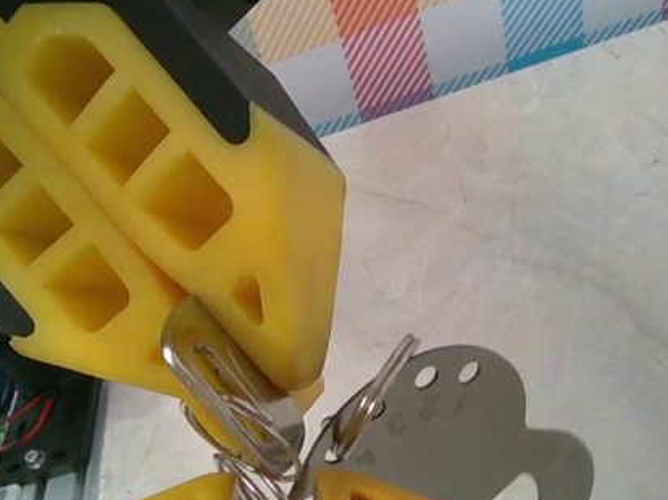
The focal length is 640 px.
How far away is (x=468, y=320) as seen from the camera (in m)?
0.432

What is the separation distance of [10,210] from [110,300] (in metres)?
0.019

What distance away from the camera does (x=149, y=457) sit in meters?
0.403

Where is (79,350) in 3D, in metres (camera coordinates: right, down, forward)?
(-0.037, 0.015, 0.088)

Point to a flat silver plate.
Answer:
(467, 421)

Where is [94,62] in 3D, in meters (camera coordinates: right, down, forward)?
(-0.033, -0.026, 0.084)

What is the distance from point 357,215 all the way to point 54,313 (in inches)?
18.88

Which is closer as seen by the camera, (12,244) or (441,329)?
(12,244)

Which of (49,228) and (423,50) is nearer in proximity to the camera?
(49,228)

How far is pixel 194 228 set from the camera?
0.088 meters

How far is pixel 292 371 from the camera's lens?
0.286ft

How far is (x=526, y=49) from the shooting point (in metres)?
0.748

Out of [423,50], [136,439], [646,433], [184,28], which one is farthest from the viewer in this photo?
[423,50]

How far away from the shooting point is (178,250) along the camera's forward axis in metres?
0.084

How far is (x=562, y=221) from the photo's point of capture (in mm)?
485

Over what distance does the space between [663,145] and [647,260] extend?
0.138 meters

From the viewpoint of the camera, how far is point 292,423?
0.083 m

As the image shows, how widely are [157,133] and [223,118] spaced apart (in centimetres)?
1.1
